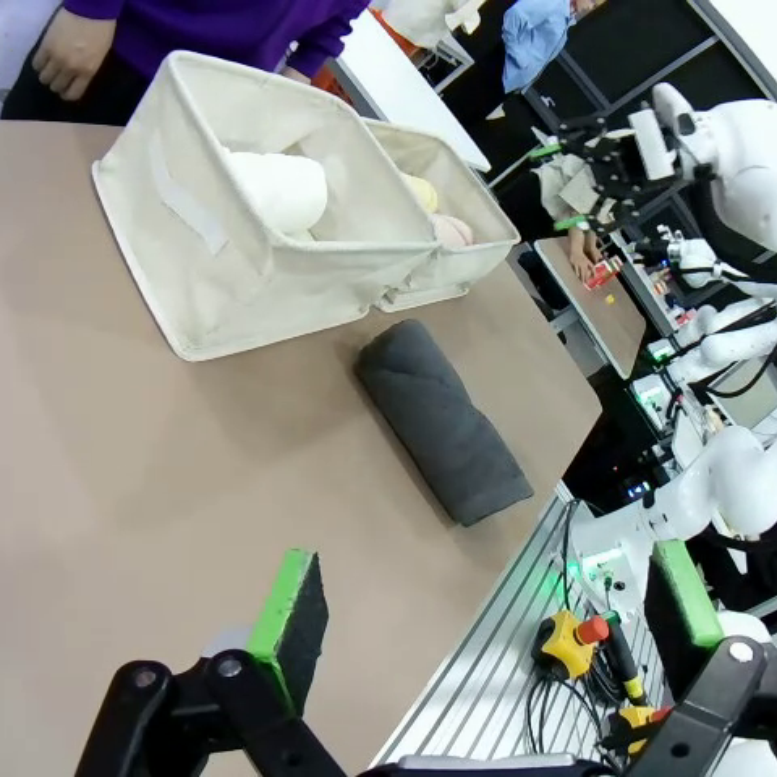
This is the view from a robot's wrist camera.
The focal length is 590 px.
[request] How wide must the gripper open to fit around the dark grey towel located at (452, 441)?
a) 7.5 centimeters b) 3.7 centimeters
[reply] a) 7.5 centimeters
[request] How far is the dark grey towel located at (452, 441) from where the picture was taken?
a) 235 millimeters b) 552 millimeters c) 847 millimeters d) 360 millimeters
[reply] b) 552 millimeters
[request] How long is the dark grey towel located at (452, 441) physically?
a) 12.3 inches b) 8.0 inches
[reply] b) 8.0 inches
